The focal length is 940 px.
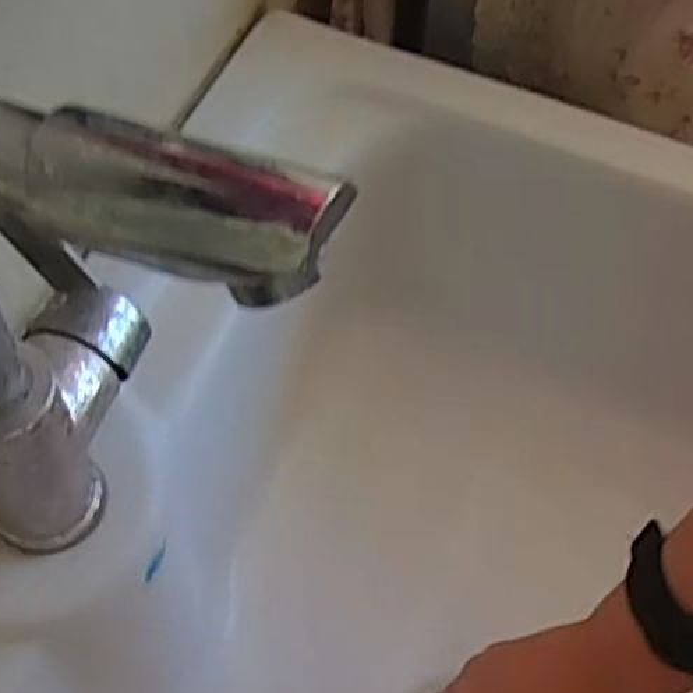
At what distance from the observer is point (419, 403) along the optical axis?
1.987 feet

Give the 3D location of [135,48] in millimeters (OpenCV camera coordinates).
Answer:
(-107, -151, 486)

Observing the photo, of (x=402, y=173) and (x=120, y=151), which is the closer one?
(x=120, y=151)

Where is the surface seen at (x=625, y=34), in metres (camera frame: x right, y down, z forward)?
(0.154, -0.172, 0.536)

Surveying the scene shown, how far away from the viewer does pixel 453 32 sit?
58.3 cm

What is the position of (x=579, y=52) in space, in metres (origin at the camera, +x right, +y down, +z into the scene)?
(0.134, -0.168, 0.557)

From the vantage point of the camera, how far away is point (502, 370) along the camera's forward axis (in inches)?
23.45

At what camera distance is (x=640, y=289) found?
0.553 m

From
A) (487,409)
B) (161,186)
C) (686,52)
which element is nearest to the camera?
(161,186)

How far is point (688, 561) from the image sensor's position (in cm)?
39.7

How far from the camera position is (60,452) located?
347mm

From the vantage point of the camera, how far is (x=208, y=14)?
529 millimetres

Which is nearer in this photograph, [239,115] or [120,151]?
[120,151]

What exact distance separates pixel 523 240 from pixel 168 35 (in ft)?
0.748

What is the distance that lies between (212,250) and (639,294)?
414mm

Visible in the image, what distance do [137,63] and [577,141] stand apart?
9.37 inches

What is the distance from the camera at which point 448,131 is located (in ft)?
1.760

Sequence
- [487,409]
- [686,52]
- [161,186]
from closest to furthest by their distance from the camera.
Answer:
[161,186]
[686,52]
[487,409]

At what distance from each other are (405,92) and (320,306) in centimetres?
13.7

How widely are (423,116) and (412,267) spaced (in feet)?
0.296

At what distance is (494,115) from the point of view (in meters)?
0.531

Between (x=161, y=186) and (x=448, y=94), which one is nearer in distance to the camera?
(x=161, y=186)

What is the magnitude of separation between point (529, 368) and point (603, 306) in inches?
2.36
